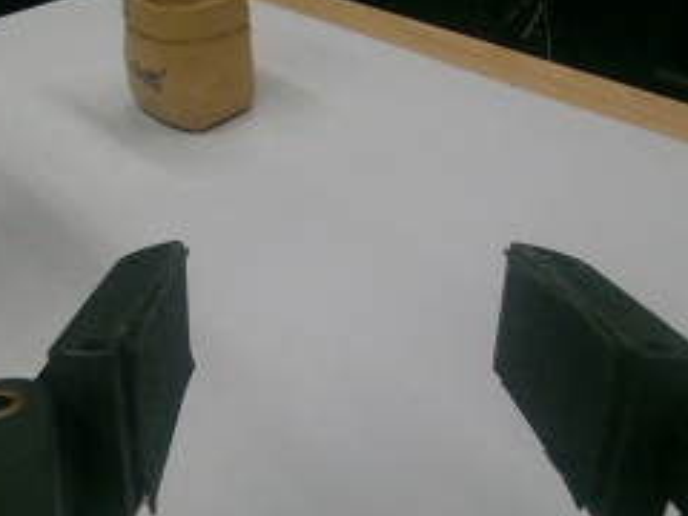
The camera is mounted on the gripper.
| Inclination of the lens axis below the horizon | 41 degrees |
